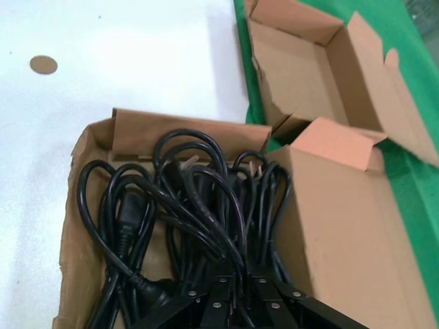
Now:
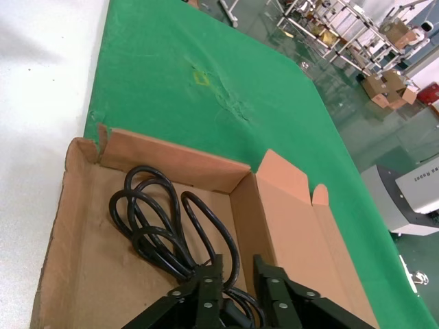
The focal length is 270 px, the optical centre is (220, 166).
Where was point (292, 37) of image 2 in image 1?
out of view
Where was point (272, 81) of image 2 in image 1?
out of view
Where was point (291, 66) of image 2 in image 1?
out of view
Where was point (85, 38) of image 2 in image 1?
out of view
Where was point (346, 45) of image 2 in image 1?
out of view
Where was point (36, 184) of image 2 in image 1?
[221, 27]
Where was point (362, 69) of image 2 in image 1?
out of view
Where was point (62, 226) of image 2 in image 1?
[252, 35]
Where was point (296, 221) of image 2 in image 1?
[373, 65]
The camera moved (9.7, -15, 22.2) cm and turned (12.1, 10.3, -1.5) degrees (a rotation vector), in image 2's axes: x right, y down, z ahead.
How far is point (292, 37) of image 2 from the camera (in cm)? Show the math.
Same point in image 1: out of view, so can't triangulate
Estimated depth ~ 389.1 cm
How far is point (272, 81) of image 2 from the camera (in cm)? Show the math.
Same point in image 1: out of view, so can't triangulate
Estimated depth ~ 64.8 cm
